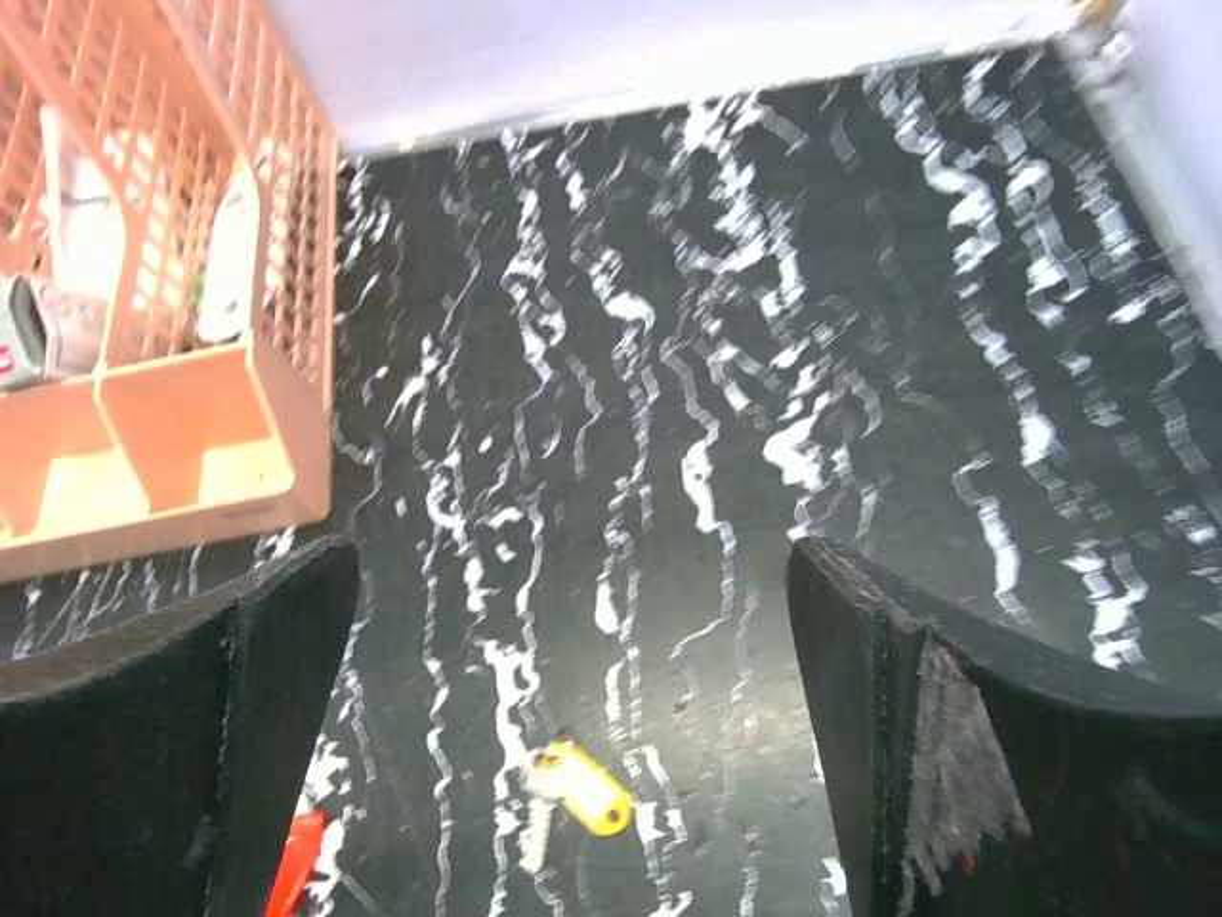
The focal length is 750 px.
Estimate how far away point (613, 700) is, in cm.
36.3
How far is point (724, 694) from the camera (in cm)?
35.7
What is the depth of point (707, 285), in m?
0.462
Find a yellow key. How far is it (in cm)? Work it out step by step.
Pixel: (596, 797)
Endpoints: (545, 749), (624, 828)
Apparent size = sqrt((624 - 545)**2 + (828 - 749)**2) = 112 px
Real size ~ 5.0 cm
Depth = focal length * real size / apparent size = 750 * 5.0 / 112 = 33.5 cm
